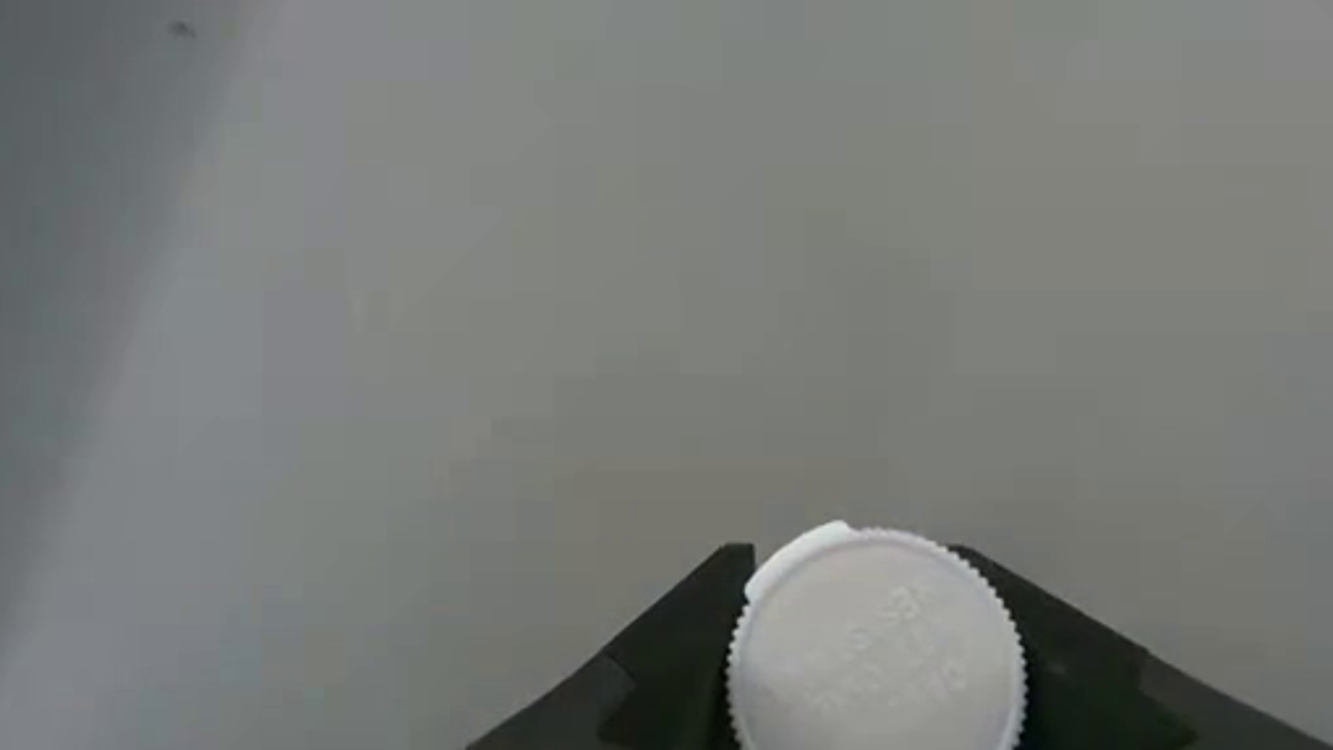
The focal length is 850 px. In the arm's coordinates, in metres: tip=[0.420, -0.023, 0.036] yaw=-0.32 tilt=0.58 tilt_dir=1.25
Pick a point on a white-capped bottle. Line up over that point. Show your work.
White-capped bottle: at (874, 680)
Spot straight below the gripper: (848, 583)
Offset right in the image: about -0.002 m
Offset up in the image: about -0.010 m
Image right, in the arm's axes = (cos(yaw), sin(yaw)) = (cos(-0.32), sin(-0.32)) = (0.949, -0.315)
Image up, in the arm's axes = (-sin(yaw), cos(yaw)) = (0.315, 0.949)
Move = offset right * image right + offset up * image up = -0.002 * (0.949, -0.315) + (-0.010) * (0.315, 0.949) = (-0.005, -0.009) m
Goal = tip + move = (0.420, -0.023) + (-0.005, -0.009) = (0.415, -0.032) m
Length of the move = sqrt((-0.005)^2 + (-0.009)^2) = 0.010 m
Lined up before the move (within 0.02 m)? 0.010 < 0.02, so yes
